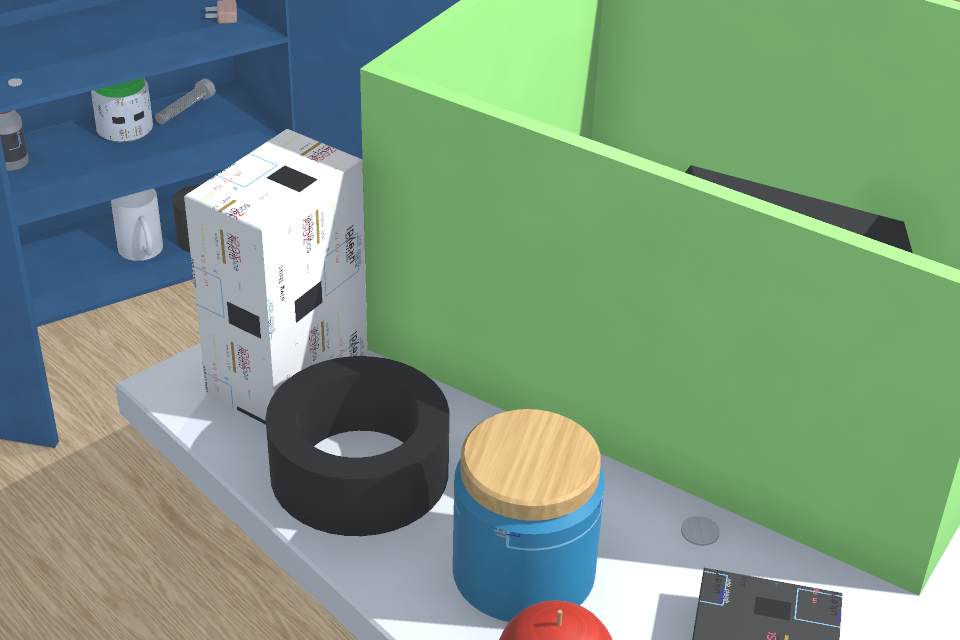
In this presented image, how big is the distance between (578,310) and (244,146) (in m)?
1.612

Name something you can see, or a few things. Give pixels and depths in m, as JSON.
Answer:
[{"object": "jar", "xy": [526, 512], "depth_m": 0.845}, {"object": "coin", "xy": [700, 530], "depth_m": 0.962}]

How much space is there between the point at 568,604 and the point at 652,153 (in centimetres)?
49.3

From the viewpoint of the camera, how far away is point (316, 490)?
3.071 feet

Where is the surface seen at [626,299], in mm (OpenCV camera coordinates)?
(87, -12, 933)

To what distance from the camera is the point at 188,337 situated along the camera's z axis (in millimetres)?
2428

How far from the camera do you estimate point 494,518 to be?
85.5 centimetres

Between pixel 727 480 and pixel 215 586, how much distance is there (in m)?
1.202

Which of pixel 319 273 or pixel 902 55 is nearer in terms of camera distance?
pixel 319 273

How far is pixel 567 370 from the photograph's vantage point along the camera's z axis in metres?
0.993

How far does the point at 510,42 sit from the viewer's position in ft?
3.563

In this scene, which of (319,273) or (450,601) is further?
(319,273)

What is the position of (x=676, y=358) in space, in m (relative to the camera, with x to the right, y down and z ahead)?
(0.116, 0.023, 0.936)

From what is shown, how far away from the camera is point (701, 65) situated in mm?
1169

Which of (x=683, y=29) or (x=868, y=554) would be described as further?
(x=683, y=29)

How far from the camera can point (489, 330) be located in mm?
1014

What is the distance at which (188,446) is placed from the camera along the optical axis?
101.2 centimetres

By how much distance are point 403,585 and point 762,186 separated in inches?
14.70
